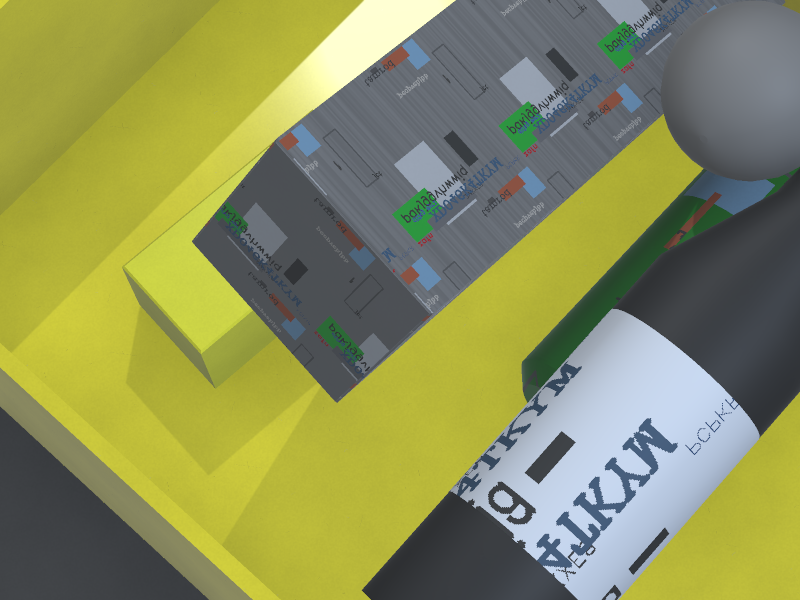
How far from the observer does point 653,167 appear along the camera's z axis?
2.930 ft

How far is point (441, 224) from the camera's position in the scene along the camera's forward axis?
744 mm

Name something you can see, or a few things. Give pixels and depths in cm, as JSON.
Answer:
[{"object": "ball", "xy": [737, 91], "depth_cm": 75.8}]

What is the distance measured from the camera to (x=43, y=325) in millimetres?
886

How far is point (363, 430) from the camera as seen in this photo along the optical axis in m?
0.866

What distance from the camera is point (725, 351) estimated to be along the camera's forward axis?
0.736m

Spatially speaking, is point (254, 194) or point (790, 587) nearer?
point (254, 194)

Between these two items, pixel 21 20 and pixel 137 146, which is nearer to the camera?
pixel 21 20

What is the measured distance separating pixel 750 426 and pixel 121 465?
18.9cm

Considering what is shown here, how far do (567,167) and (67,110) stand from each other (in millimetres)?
206

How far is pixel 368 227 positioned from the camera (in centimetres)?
73.2

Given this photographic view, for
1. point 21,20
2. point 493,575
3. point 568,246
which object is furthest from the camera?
point 568,246

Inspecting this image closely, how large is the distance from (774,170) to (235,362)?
20.7 centimetres

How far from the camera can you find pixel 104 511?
865mm

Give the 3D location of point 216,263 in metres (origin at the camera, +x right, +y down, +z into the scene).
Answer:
(-0.058, -0.012, 0.786)

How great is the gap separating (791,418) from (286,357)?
17.7 centimetres

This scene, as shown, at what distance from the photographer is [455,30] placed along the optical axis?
2.548 feet

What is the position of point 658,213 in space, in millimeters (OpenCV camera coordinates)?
(92, -31, 887)
